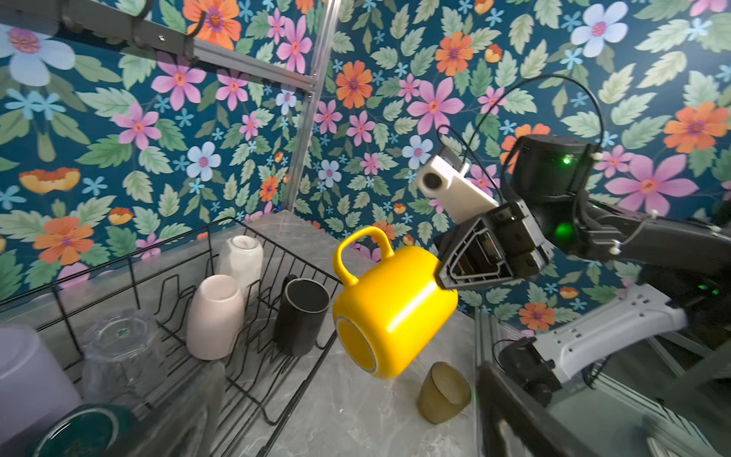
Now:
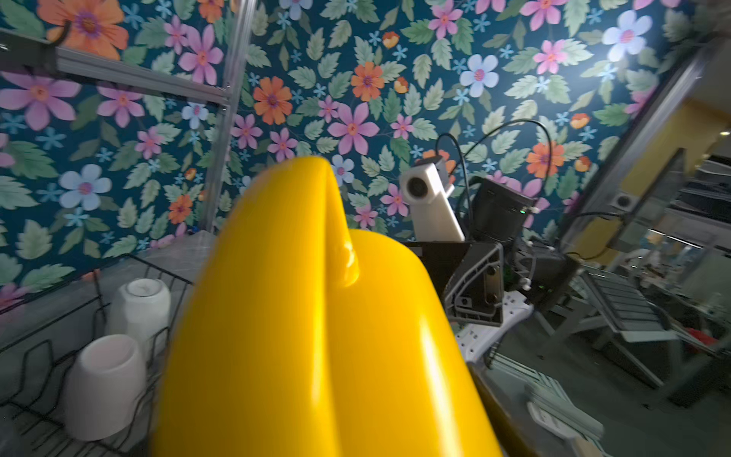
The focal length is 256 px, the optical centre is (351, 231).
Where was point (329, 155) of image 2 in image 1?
[407, 137]
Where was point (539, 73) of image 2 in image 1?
[694, 15]
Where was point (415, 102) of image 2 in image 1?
[510, 71]
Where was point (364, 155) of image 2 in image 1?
[445, 135]
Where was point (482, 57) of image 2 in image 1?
[604, 7]
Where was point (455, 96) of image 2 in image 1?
[563, 58]
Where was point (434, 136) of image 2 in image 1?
[532, 108]
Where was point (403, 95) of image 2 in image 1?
[496, 64]
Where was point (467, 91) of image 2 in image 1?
[580, 51]
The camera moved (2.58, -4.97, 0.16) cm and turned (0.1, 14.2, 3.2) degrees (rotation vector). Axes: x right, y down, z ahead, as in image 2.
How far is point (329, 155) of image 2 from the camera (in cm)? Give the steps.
Match in image 1: (407, 137)
Lens distortion: small
Without the rotation = (407, 137) rotated by (-0.1, -14.2, -3.2) degrees = (338, 138)
Parallax in y = 138 - 155 = -17 px
Pixels from centre = 138 - 231 = -93 px
Depth = (focal length * move down - pixels from centre * move ahead) / parallax = (256 * (-4.97) - (-93) * 0.16) / (-17) = (-1272.32 - (-14.88)) / (-17) = -1257.44 / (-17) = 74.0 cm
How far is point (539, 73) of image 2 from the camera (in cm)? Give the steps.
Match in image 1: (694, 15)
Lens distortion: small, but non-square pixels can throw off triangulation
Depth ~ 60.3 cm
